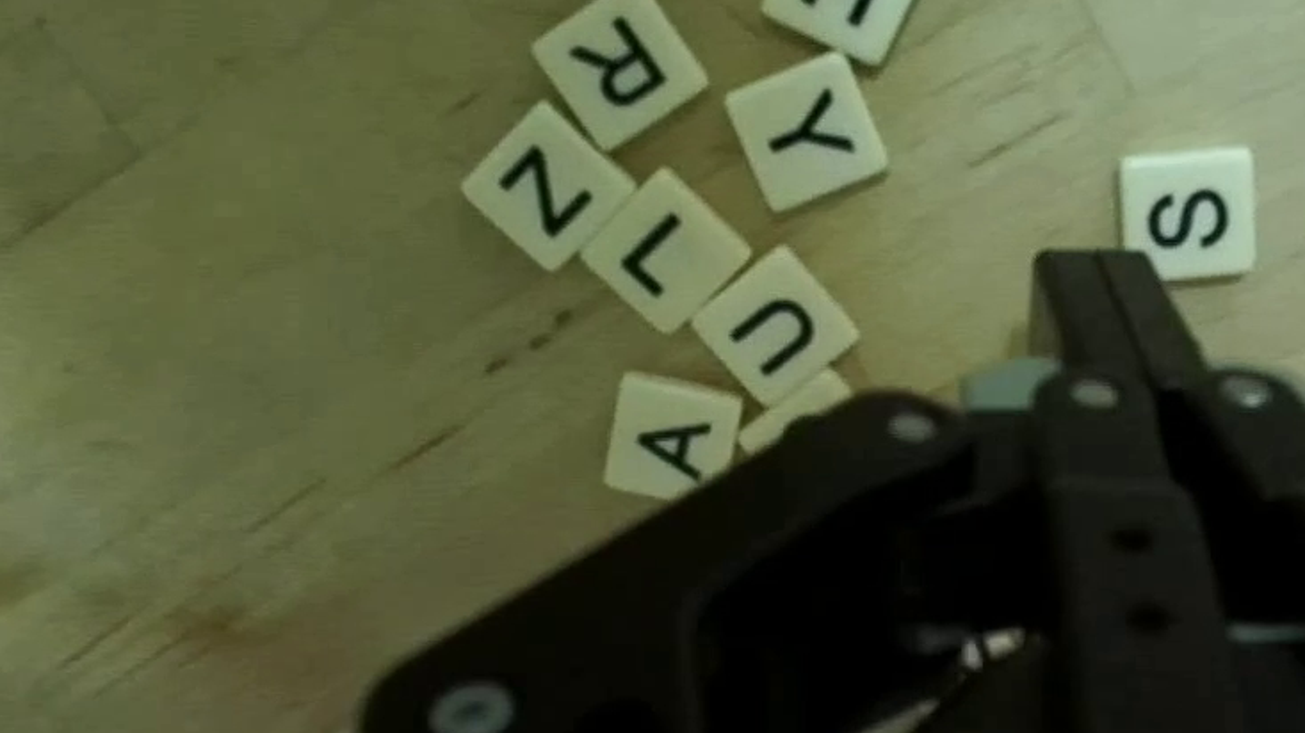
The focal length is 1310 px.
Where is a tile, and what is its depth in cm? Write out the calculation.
Location: (615, 57)
Edges: (582, 9), (658, 120)
Size in pixels = √((658 - 582)² + (120 - 9)²) = 135 px
Real size ≈ 1.9 cm
Distance = focal length × real size / size in pixels = 1310 × 1.9 / 135 = 18.4 cm
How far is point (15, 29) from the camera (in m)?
0.190
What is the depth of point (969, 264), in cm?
19.6
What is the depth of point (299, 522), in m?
0.210
